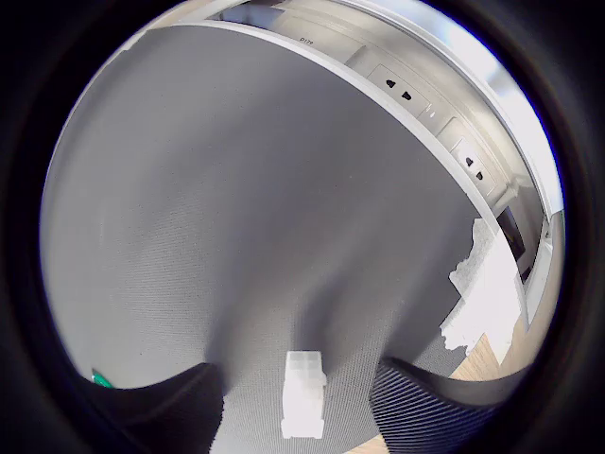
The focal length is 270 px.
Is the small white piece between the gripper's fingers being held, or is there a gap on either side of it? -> There is a gap on either side of it, so it isn't being held.
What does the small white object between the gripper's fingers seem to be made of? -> Plastic
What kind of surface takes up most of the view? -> It is a flat grey surface with a finely ribbed texture.
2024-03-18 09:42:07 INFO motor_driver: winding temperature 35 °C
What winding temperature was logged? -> 35 °C
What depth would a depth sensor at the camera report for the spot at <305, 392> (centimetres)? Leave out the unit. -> 5.8
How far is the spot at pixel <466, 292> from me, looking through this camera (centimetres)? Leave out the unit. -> 7.8
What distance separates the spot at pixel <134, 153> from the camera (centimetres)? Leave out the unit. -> 7.6
